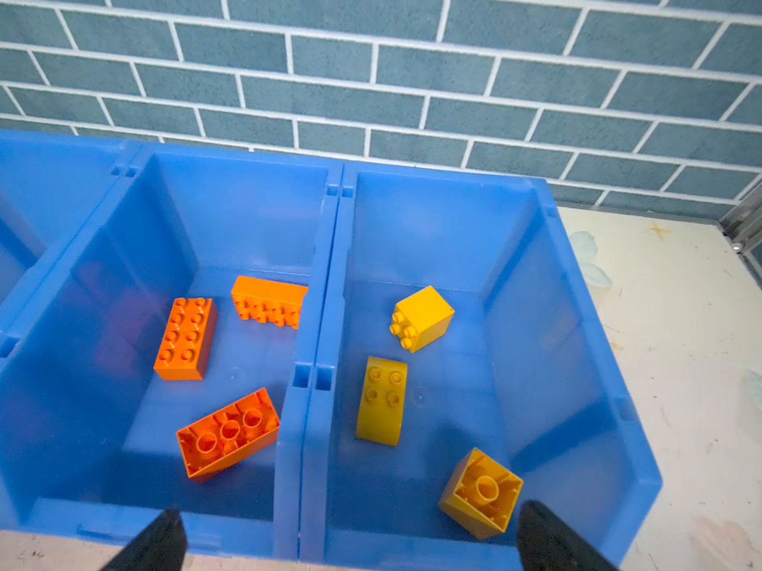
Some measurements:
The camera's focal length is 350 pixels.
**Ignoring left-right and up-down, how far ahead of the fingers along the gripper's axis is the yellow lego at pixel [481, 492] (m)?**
~0.08 m

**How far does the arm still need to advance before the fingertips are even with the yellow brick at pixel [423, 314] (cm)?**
~20 cm

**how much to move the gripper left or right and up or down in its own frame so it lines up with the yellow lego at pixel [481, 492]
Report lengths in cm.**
right by 8 cm, then down by 10 cm

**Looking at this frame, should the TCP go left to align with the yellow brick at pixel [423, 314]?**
no

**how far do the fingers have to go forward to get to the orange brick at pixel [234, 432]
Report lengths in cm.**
~13 cm

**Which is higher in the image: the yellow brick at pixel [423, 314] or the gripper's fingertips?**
the yellow brick at pixel [423, 314]

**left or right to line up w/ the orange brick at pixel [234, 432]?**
left

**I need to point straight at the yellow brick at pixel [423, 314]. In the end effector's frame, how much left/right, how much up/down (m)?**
right by 0.07 m, then down by 0.04 m

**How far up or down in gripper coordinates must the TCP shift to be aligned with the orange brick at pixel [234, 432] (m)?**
down by 0.09 m

